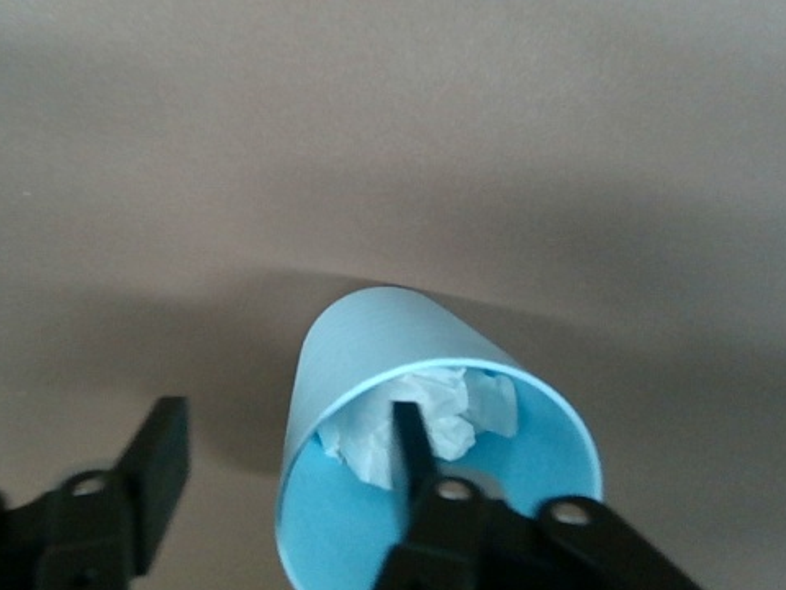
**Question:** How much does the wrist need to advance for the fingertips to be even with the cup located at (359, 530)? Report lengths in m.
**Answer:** 0.008 m

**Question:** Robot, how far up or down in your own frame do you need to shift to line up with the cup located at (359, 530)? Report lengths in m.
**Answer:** down: 0.026 m

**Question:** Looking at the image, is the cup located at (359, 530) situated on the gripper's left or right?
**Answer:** right

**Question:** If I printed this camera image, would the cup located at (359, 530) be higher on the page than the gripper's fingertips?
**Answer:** no

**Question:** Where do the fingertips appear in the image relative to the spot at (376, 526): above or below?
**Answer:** above

